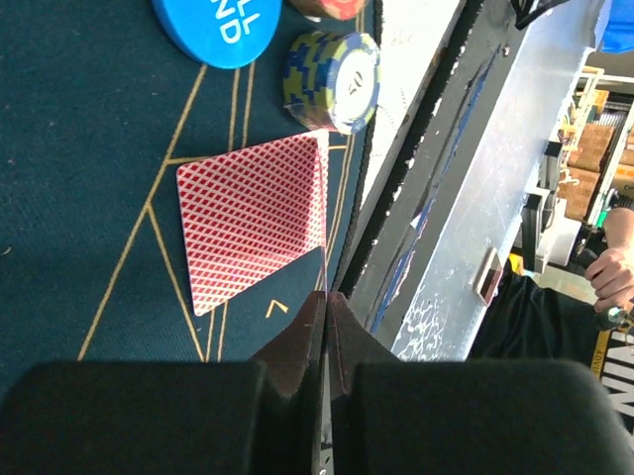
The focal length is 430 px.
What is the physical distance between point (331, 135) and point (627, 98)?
14.785 feet

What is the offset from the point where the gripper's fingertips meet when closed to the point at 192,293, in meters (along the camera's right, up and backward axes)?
(-0.052, -0.001, -0.018)

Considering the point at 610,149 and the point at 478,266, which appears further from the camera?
the point at 610,149

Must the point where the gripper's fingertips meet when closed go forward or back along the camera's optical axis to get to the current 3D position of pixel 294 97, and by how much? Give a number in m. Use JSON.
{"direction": "forward", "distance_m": 0.025}

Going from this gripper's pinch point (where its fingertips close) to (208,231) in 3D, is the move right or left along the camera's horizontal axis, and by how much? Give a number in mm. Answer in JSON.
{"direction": "left", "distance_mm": 45}

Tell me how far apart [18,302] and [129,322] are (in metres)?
0.037

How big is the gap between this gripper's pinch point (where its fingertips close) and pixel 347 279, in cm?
15.3

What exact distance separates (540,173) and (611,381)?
1.767 ft

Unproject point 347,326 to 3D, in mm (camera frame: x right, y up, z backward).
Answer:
(8, -22, -106)

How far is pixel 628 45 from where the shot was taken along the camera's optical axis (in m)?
0.789

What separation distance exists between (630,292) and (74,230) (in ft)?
3.142

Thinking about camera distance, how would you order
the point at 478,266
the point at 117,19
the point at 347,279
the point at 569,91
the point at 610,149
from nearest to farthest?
the point at 117,19 < the point at 347,279 < the point at 478,266 < the point at 569,91 < the point at 610,149

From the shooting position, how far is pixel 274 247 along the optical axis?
0.661 feet

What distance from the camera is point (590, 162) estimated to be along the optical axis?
350.0cm

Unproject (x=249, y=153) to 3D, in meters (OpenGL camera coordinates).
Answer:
(-0.027, 0.033, -0.170)

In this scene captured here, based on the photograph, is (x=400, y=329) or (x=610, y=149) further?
(x=610, y=149)

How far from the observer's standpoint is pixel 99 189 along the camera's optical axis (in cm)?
12.7

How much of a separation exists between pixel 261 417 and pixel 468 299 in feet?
2.003

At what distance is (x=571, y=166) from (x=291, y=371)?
4163mm

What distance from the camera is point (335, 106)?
0.554 feet

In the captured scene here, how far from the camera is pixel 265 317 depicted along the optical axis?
21.4 cm

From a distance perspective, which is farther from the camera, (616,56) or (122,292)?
(616,56)

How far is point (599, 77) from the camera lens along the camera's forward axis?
3.509m

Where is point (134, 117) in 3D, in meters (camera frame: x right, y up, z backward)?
(-0.054, 0.036, -0.129)

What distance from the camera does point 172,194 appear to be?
149 millimetres

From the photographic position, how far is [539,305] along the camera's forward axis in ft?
3.486

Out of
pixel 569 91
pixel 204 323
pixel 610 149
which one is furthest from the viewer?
pixel 610 149
